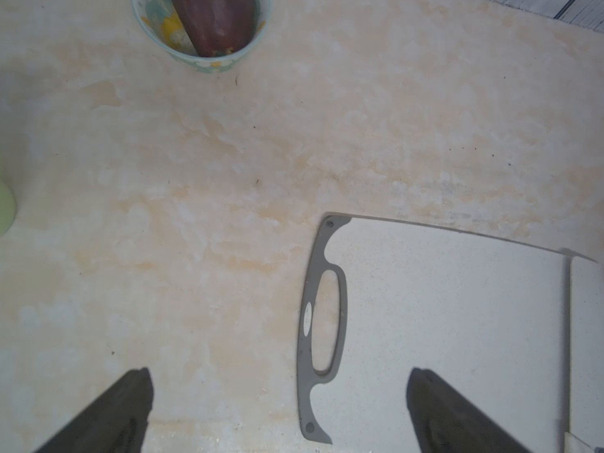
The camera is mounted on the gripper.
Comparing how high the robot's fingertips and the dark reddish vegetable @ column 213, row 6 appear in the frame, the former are lower.
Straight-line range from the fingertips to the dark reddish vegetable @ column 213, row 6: 250 millimetres.
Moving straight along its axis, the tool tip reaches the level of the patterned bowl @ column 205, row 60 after 202 millimetres.
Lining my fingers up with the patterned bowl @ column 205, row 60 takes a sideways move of 54 millimetres left.
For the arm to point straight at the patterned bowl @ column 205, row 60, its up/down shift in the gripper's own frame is 93 millimetres up.
